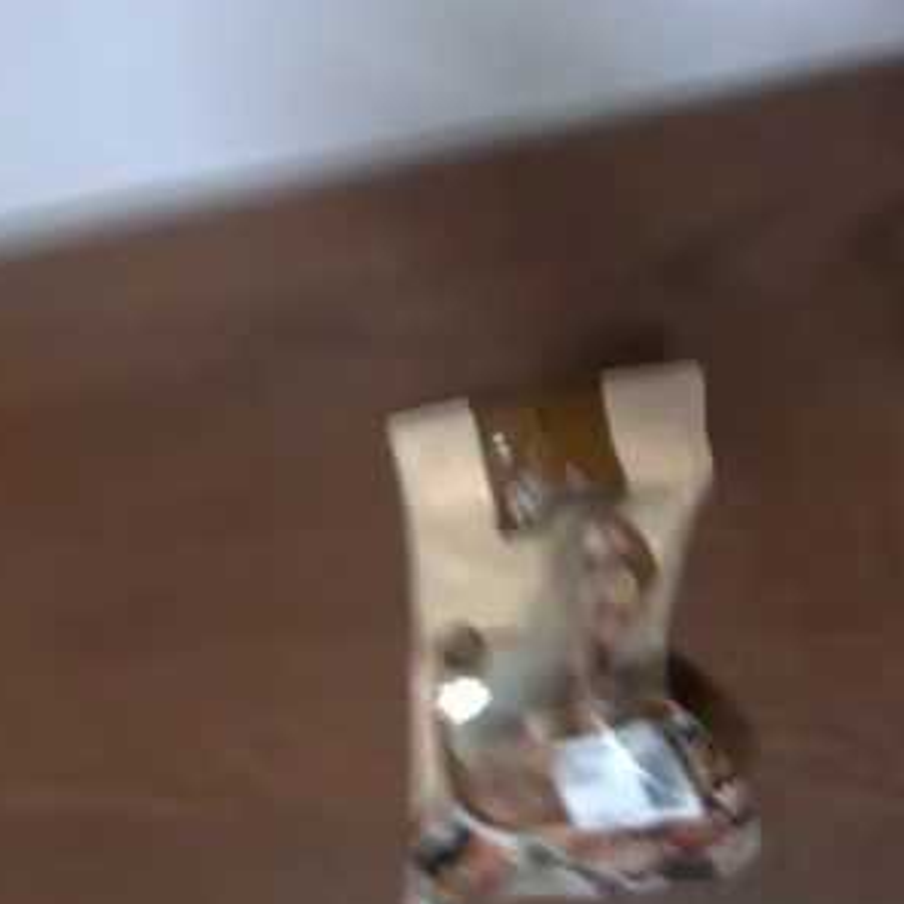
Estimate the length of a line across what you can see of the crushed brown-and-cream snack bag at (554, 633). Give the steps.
Real size ≈ 21.7 cm
Edge pixels: (526, 403), (586, 896)
Size in the image = √((586 - 526)² + (896 - 403)²) = 497 px
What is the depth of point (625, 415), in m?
0.423
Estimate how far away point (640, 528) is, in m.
0.414
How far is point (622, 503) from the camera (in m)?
0.422
